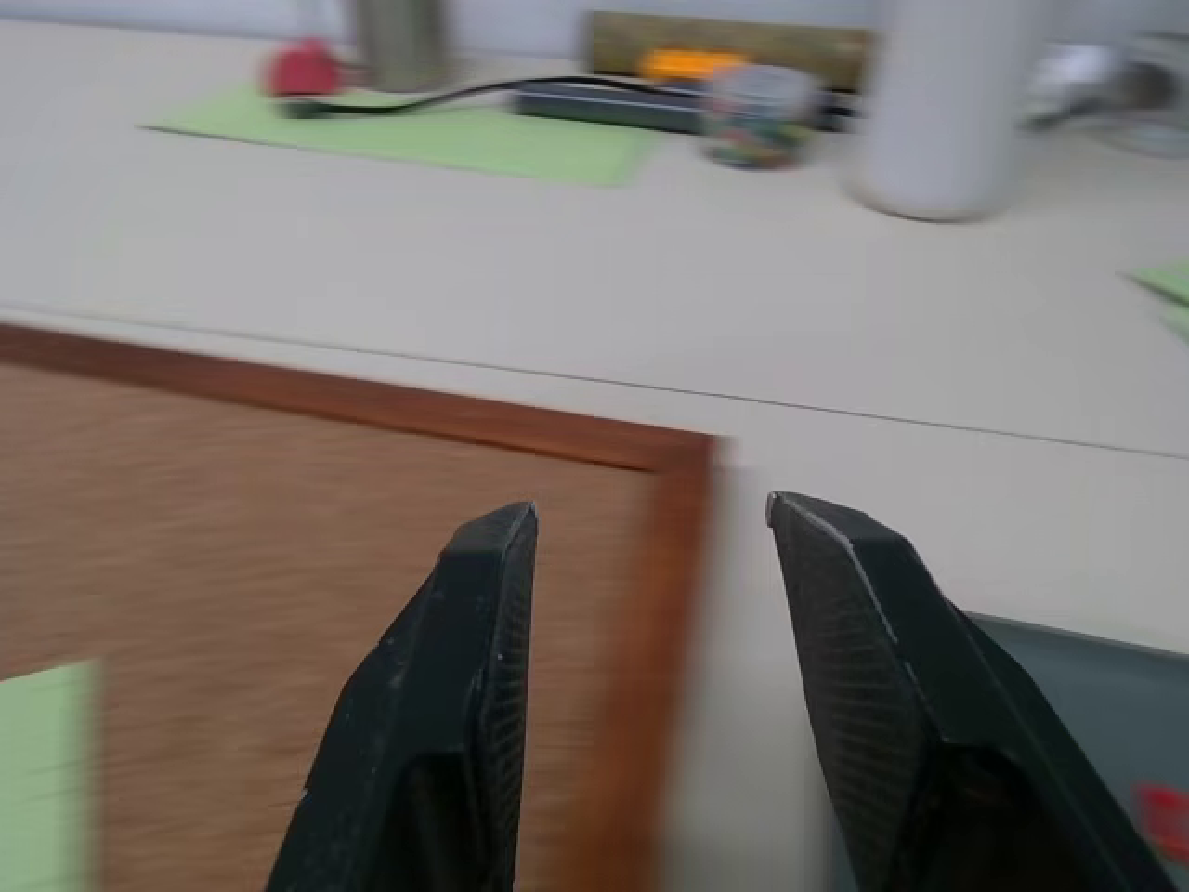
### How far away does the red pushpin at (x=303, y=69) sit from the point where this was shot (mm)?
Roughly 469 mm

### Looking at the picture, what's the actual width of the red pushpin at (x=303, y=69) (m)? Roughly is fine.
Roughly 0.04 m

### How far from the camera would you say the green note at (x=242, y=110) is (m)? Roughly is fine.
Roughly 0.46 m

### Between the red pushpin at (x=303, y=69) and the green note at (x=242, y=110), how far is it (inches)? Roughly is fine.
Roughly 2 in

